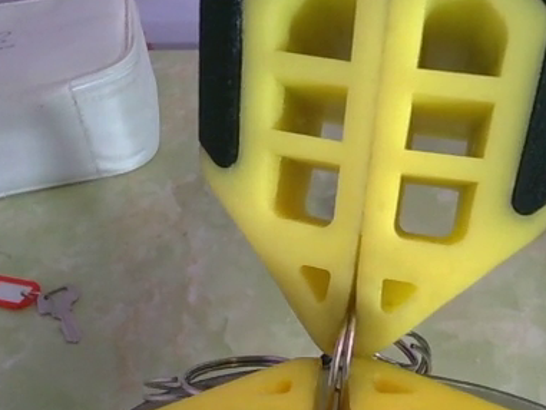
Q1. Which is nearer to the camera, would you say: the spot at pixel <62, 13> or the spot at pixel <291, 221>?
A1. spot at pixel <291, 221>

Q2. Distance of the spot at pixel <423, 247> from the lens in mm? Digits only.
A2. 79

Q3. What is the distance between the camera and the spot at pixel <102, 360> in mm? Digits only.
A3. 339

